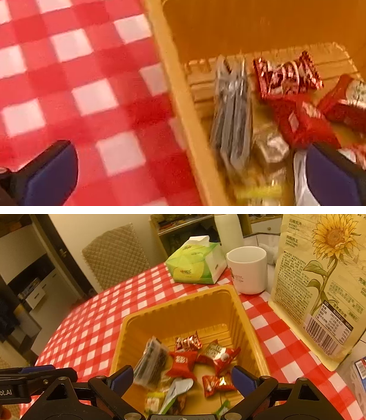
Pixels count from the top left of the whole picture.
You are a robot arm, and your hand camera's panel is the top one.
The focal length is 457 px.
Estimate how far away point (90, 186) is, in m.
0.280
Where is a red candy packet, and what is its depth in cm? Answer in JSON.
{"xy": [302, 118], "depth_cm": 30.6}
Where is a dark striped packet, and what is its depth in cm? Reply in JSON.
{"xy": [232, 109], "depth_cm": 29.3}
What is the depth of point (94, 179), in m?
0.284
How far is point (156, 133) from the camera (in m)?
0.315
